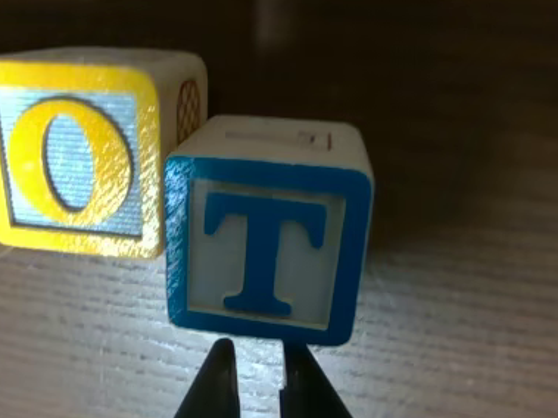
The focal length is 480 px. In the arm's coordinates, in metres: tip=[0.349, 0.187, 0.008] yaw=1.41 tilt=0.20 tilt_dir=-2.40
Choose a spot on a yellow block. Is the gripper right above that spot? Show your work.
Yellow block: pixel (66, 228)
Spot straight below the gripper: (257, 324)
Gap right in the image ≈ -0.025 m
Gap up in the image ≈ 0.035 m
Image right, in the arm's axes = (cos(yaw), sin(yaw)) = (cos(1.41), sin(1.41)) = (0.160, 0.987)
Image up, in the arm's axes = (-sin(yaw), cos(yaw)) = (-0.987, 0.160)
Move = gap right · image right + gap up · image up = -0.025 · (0.160, 0.987) + 0.035 · (-0.987, 0.160) = (-0.039, -0.019) m
Goal = tip + move = (0.349, 0.187) + (-0.039, -0.019) = (0.310, 0.168) m
Distance to move = √((-0.039)² + (-0.019)²) = 0.043 m
Lined up (within 0.02 m)? 0.043 ≥ 0.02, so no
